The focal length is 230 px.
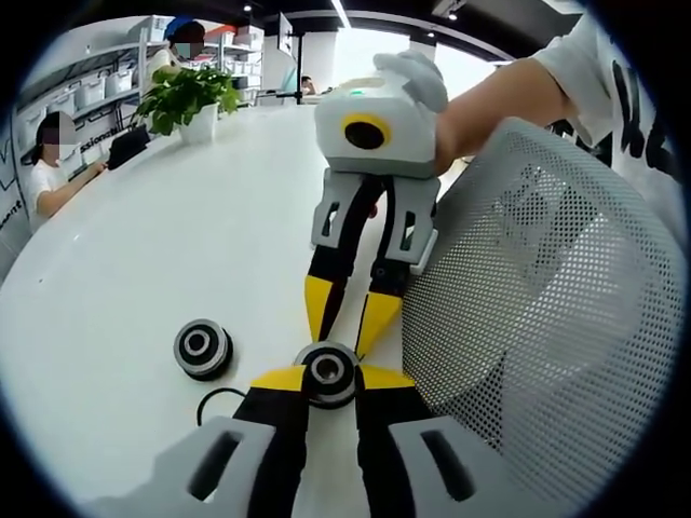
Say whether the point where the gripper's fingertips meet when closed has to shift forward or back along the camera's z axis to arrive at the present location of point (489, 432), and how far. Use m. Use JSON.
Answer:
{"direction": "back", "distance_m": 0.025}

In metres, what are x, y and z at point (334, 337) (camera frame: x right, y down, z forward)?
(-0.007, 0.054, 0.163)

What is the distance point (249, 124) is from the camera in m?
0.78

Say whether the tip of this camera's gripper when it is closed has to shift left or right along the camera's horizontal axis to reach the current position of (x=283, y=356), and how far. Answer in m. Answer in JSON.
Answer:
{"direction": "left", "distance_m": 0.045}

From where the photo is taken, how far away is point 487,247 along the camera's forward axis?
159mm

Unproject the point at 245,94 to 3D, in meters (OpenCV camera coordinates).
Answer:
(-1.647, -2.864, 2.818)

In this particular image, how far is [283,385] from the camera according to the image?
0.09 metres

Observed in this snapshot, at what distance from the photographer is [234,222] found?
0.834 feet

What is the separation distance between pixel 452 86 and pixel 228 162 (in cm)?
482.7

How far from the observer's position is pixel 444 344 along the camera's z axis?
15.3cm

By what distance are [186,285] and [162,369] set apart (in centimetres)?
8.6

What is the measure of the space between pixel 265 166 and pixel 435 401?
0.44 metres

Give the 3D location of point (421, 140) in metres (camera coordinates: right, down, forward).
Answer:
(0.045, -0.071, 0.112)

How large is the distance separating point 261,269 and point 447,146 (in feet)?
0.68

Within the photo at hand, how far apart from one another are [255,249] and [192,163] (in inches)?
16.19

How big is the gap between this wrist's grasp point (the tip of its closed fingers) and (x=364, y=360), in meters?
0.04

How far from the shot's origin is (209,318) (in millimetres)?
160

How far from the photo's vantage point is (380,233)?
0.848 feet

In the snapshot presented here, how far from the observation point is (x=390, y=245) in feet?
0.46

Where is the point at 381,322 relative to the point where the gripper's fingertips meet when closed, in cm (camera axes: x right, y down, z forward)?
(2.0, -2.2, 2.3)

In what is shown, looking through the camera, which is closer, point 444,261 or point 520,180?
point 520,180

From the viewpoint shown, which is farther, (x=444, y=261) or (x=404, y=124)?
(x=444, y=261)

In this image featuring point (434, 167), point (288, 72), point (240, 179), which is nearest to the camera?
point (434, 167)

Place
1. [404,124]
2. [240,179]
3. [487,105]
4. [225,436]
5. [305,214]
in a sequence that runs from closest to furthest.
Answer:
[225,436] → [404,124] → [487,105] → [305,214] → [240,179]

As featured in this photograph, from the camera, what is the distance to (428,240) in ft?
0.45

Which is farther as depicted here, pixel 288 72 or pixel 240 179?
pixel 288 72

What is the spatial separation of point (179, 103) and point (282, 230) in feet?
2.08
